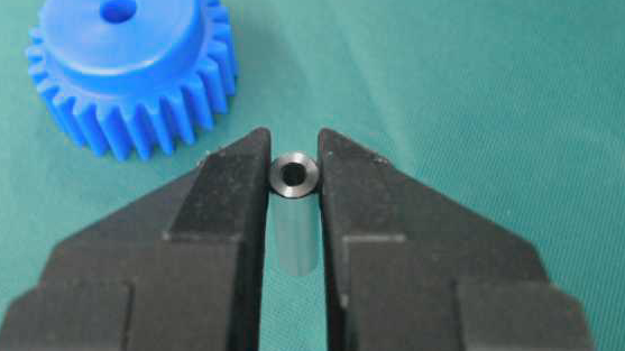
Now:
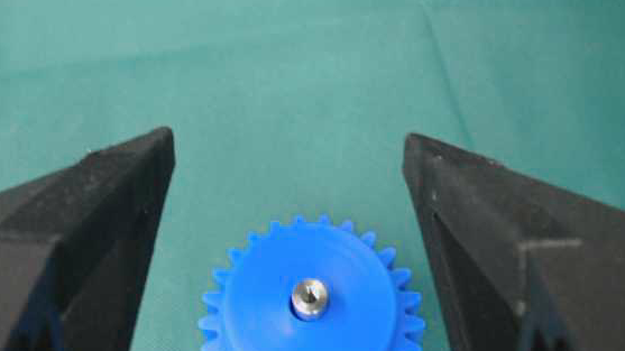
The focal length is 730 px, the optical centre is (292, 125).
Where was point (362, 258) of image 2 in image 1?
out of view
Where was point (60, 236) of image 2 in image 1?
on the gripper
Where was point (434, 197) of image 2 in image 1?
on the gripper
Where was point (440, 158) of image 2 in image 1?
on the gripper
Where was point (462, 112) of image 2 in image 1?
out of view
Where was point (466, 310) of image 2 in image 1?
on the gripper
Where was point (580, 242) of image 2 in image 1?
on the gripper
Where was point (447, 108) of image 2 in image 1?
out of view
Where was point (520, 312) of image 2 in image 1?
on the gripper
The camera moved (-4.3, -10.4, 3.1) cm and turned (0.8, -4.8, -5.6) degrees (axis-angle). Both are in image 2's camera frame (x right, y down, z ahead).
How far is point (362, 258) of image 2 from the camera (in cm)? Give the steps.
In image 1: out of view, so can't triangulate
Depth: about 25.4 cm
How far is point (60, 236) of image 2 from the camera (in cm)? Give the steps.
In image 1: it moves with the camera, so can't triangulate
Depth: about 9.4 cm
